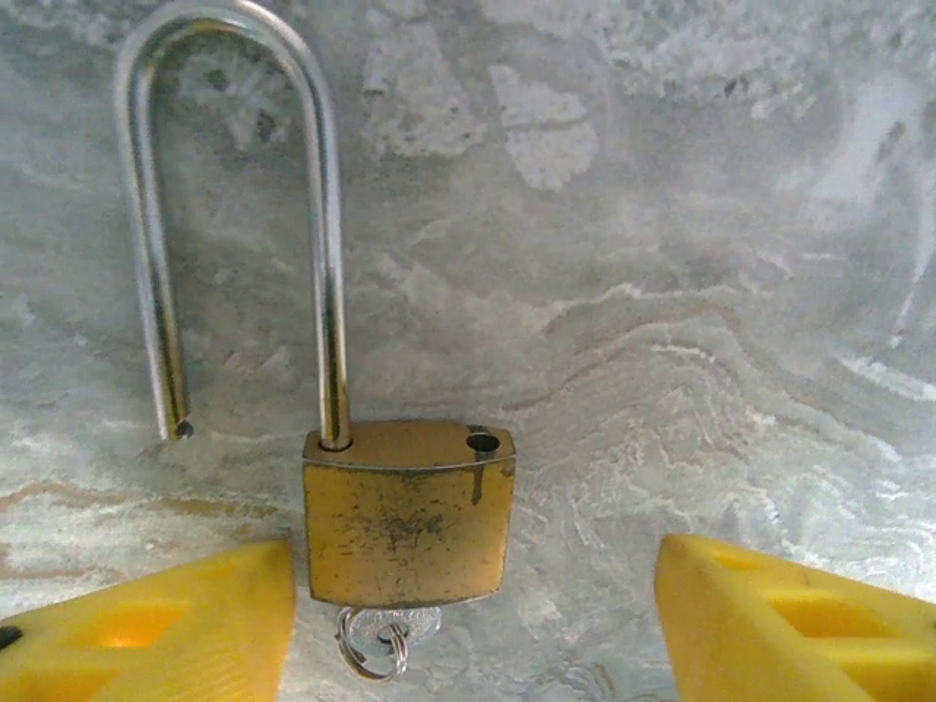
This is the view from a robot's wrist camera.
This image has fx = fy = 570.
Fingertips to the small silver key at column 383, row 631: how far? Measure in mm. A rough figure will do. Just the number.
23

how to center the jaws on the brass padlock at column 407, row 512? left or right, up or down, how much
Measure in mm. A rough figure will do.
10 to the left, 18 up

